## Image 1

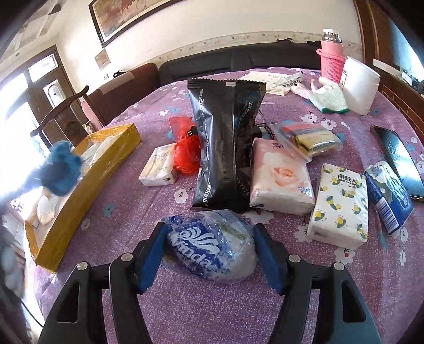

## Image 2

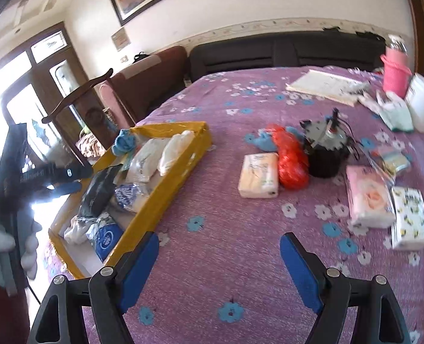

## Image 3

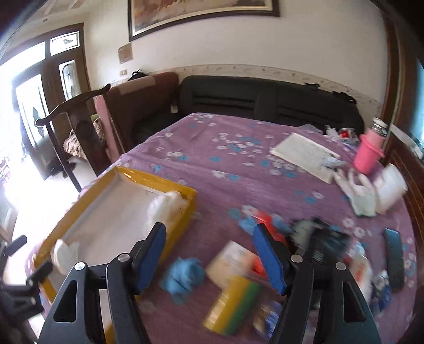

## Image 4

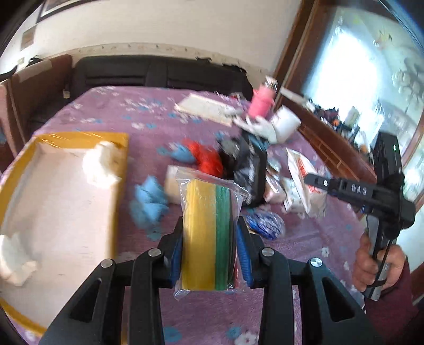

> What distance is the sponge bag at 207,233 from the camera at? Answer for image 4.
10.1 cm
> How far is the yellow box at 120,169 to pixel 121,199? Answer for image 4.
4.3 cm
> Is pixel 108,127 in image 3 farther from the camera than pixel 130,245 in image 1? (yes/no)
yes
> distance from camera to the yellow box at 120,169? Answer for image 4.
19.9 cm
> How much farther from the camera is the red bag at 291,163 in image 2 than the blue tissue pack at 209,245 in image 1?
9.8 cm
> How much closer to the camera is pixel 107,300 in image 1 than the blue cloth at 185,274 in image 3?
6.3 cm
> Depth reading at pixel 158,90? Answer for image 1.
62.8 cm
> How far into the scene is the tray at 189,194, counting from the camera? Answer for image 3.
28.1 cm
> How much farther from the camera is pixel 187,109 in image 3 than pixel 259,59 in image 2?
23.0 cm
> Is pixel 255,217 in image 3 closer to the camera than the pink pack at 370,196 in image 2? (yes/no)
no
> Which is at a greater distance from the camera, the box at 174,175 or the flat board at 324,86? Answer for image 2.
the flat board
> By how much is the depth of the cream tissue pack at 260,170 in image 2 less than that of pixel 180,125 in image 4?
18.0 cm
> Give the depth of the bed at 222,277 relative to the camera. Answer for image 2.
16.4 cm
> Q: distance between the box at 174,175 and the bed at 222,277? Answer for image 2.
14.8 cm
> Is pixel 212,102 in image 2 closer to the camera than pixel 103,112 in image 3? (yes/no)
yes
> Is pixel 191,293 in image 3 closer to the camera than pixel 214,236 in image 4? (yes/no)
no
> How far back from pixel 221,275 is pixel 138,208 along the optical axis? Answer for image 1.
9.2 cm
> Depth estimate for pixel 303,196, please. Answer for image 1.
11.5 cm
